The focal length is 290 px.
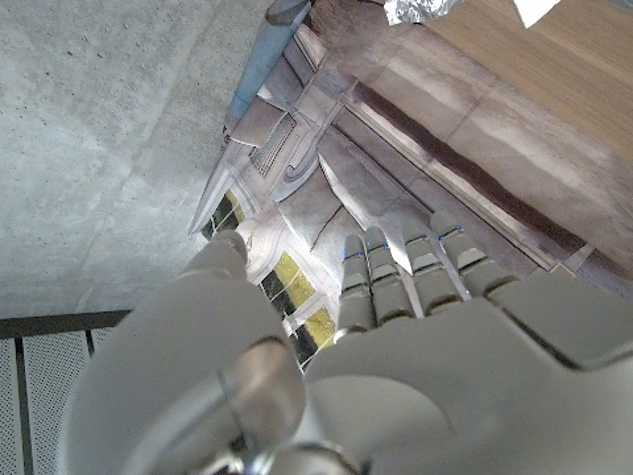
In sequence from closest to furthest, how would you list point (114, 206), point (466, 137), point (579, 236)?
point (579, 236) < point (466, 137) < point (114, 206)

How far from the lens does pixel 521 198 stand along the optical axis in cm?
49.0

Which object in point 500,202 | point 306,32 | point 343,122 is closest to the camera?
point 500,202

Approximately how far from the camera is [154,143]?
1017 mm

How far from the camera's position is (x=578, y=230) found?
431 mm

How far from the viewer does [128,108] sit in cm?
91.3

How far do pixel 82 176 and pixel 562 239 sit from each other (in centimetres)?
124.6

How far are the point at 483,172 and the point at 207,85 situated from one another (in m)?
0.853

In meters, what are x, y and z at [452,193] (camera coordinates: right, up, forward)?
(0.271, 0.080, 0.558)

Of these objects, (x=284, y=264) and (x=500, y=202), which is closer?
(x=500, y=202)

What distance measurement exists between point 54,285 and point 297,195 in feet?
3.386

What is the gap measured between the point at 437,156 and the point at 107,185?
1031mm

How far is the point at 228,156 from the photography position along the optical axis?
1.066 meters

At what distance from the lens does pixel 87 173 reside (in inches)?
38.57

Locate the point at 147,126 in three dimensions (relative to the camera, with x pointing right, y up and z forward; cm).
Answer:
(-51.7, 31.5, 96.8)

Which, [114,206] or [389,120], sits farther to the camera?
[114,206]

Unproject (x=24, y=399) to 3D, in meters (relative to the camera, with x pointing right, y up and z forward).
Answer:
(-0.984, -0.506, 1.085)

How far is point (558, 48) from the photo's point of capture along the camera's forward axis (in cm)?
36.5

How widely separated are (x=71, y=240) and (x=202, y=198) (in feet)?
1.470

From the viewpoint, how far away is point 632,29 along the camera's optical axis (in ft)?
0.865

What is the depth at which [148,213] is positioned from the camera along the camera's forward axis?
1.182 m

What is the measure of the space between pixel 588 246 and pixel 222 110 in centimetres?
105.5
